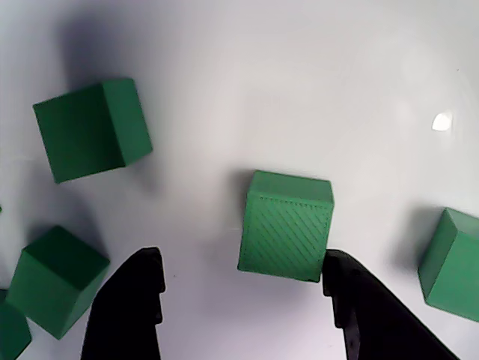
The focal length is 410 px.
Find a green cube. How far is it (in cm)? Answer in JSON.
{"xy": [288, 213], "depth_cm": 9.1}
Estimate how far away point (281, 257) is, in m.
0.09
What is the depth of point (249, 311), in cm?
11.6
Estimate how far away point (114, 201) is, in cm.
11.2
